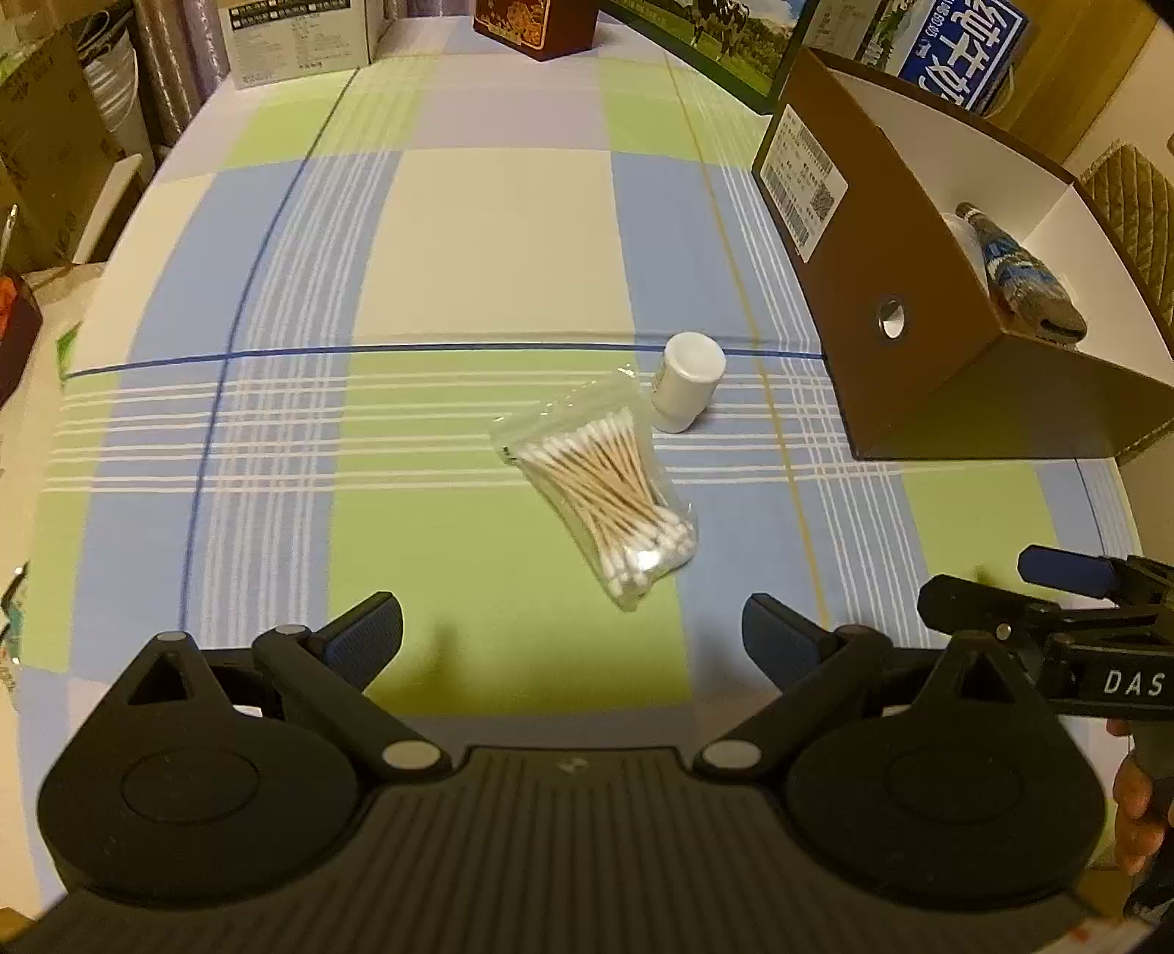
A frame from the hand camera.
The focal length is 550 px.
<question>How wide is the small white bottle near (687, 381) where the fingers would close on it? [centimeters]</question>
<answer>Roughly 2.5 cm.</answer>
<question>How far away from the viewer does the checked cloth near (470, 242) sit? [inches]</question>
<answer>Roughly 11.5 in.</answer>
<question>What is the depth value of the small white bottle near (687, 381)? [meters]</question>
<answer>Roughly 0.224 m.</answer>
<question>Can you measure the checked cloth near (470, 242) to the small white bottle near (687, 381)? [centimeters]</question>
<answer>Roughly 15.6 cm.</answer>
